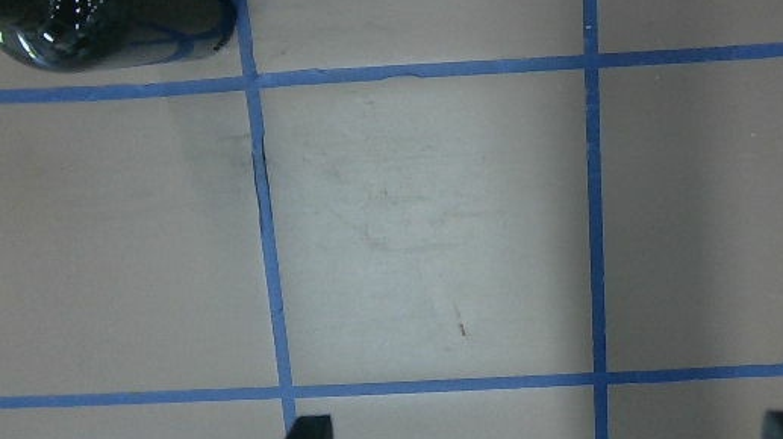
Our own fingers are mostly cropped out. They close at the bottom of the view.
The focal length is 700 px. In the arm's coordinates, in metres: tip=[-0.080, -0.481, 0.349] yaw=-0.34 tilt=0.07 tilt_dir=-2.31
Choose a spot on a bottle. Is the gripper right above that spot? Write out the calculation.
Bottle: at (88, 2)
Where the gripper would land: (520, 174)
Offset right in the picture ≈ -0.208 m
Offset up in the picture ≈ 0.111 m
Picture right, in the arm's axes = (cos(yaw), sin(yaw)) = (cos(-0.34), sin(-0.34)) = (0.943, -0.333)
Picture up, in the arm's axes = (-sin(yaw), cos(yaw)) = (0.333, 0.943)
Move = offset right × picture right + offset up × picture up = -0.208 × (0.943, -0.333) + 0.111 × (0.333, 0.943) = (-0.159, 0.174) m
New position = tip + move = (-0.080, -0.481) + (-0.159, 0.174) = (-0.239, -0.307) m
Length of the move = √((-0.159)² + 0.174²) = 0.236 m
Lined up (within 0.02 m)? 0.236 ≥ 0.02, so no
